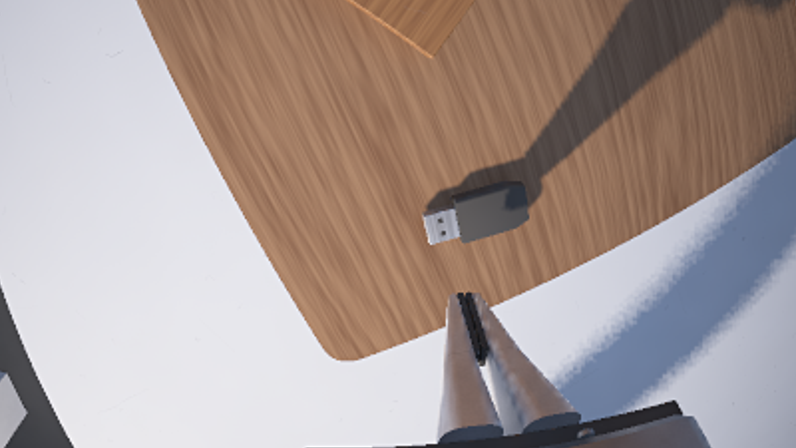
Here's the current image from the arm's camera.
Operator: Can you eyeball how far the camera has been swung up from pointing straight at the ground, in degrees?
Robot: 24°
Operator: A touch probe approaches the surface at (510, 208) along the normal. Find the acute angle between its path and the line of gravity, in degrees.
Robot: 2°
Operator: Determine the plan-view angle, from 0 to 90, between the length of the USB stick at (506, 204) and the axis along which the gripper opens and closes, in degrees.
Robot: 14°
